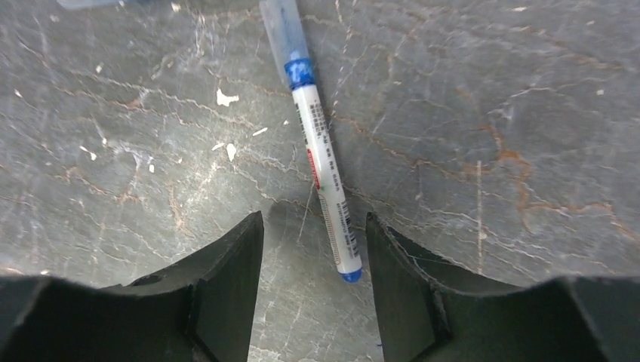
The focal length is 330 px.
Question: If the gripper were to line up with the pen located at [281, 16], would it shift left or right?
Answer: To grasp the pen located at [281, 16], the jaws have to slide left.

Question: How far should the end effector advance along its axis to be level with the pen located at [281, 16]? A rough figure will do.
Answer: Looking down the gripper's axis, the fingertips are behind the pen located at [281, 16] by 3 in.

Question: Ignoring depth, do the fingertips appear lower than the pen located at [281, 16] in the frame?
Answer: Yes.

